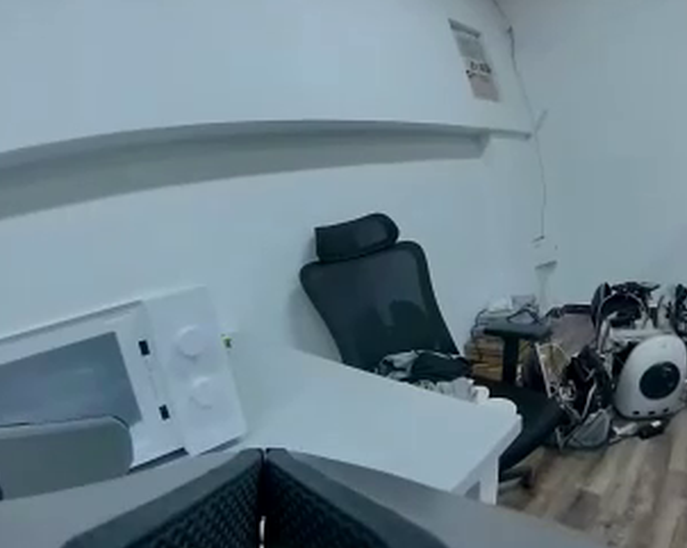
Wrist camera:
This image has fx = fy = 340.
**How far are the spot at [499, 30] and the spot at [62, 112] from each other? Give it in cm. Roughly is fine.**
301

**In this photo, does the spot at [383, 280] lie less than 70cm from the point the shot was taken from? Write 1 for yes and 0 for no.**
0

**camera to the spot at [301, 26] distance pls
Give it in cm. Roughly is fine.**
124

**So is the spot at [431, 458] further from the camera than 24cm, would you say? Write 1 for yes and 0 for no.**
1

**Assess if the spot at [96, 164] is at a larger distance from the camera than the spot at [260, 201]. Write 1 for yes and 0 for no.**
0

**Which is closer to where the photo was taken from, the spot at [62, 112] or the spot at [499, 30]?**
spot at [62, 112]

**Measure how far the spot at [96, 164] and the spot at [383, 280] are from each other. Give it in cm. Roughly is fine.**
110

